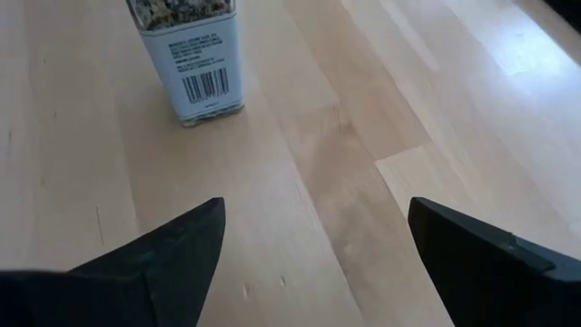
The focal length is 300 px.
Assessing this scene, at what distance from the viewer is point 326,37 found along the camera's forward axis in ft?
0.76

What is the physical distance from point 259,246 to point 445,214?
0.10 meters

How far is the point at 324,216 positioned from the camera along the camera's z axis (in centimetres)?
16.9

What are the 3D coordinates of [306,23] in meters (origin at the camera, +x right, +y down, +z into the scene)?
(0.013, -0.115, 0.238)

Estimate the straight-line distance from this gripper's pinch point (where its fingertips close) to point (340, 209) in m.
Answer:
0.07

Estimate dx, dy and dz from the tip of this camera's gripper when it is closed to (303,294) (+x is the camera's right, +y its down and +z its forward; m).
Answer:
(-0.004, 0.047, 0.041)

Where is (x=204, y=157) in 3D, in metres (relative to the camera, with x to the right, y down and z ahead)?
(-0.051, -0.005, 0.179)

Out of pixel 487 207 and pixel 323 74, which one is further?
pixel 323 74

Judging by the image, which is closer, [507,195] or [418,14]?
[507,195]

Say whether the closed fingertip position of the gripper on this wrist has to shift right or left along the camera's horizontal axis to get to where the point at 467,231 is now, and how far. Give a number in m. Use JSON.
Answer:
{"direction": "right", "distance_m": 0.037}

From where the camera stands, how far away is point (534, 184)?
0.626ft

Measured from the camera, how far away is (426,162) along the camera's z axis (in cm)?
19.1

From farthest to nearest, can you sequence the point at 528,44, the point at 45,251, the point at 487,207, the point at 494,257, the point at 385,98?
the point at 528,44
the point at 385,98
the point at 487,207
the point at 45,251
the point at 494,257

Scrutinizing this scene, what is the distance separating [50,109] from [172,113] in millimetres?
75

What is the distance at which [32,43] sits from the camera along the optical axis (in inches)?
8.11

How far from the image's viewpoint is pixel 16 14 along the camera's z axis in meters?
0.22

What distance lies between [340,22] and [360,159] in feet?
0.41

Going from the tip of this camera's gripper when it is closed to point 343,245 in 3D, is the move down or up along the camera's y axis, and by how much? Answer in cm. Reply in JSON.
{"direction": "down", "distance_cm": 2.5}

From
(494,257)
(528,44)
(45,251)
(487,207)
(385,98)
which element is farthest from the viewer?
(528,44)

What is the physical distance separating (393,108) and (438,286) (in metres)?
0.14

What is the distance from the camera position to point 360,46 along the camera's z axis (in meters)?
0.23

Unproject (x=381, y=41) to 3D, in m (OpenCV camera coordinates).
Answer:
(0.074, -0.100, 0.237)

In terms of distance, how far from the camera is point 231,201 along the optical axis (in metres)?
0.17

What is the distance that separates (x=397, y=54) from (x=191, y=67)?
6.39 inches

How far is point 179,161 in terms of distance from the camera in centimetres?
17.7

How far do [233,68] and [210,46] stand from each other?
2.0cm

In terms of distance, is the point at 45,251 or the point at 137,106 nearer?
the point at 45,251
